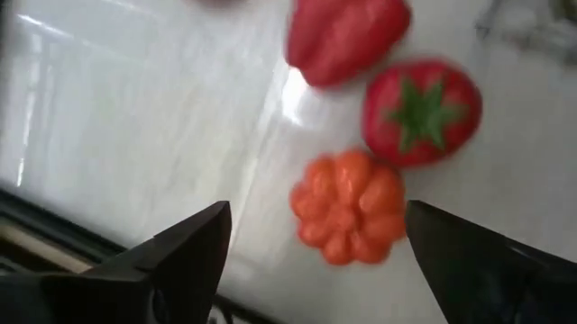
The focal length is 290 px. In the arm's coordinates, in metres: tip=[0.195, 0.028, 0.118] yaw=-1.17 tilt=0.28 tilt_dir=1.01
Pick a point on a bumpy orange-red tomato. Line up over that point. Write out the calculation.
Bumpy orange-red tomato: at (350, 206)
Going straight down, the gripper lands at: (328, 180)
Gap right in the picture ≈ 0.014 m
Gap up in the picture ≈ -0.016 m
Picture right, in the arm's axes = (cos(yaw), sin(yaw)) = (cos(-1.17), sin(-1.17)) = (0.390, -0.921)
Picture up, in the arm's axes = (-sin(yaw), cos(yaw)) = (0.921, 0.390)
Move = gap right × picture right + gap up × picture up = 0.014 × (0.390, -0.921) + (-0.016) × (0.921, 0.390) = (-0.009, -0.019) m
Target = tip + move = (0.195, 0.028) + (-0.009, -0.019) = (0.186, 0.009) m
Distance to move = √((-0.009)² + (-0.019)²) = 0.021 m
Lined up before moving (within 0.02 m)? 0.021 ≥ 0.02, so no
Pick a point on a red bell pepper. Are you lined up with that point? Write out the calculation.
Red bell pepper: at (343, 36)
Going straight down, the gripper lands at: (328, 180)
Gap right in the picture ≈ 0.009 m
Gap up in the picture ≈ 0.084 m
Picture right, in the arm's axes = (cos(yaw), sin(yaw)) = (cos(-1.17), sin(-1.17)) = (0.390, -0.921)
Picture up, in the arm's axes = (-sin(yaw), cos(yaw)) = (0.921, 0.390)
Move = gap right × picture right + gap up × picture up = 0.009 × (0.390, -0.921) + 0.084 × (0.921, 0.390) = (0.081, 0.024) m
Target = tip + move = (0.195, 0.028) + (0.081, 0.024) = (0.276, 0.052) m
Distance to move = √(0.081² + 0.024²) = 0.084 m
Lined up (within 0.02 m)? 0.084 ≥ 0.02, so no
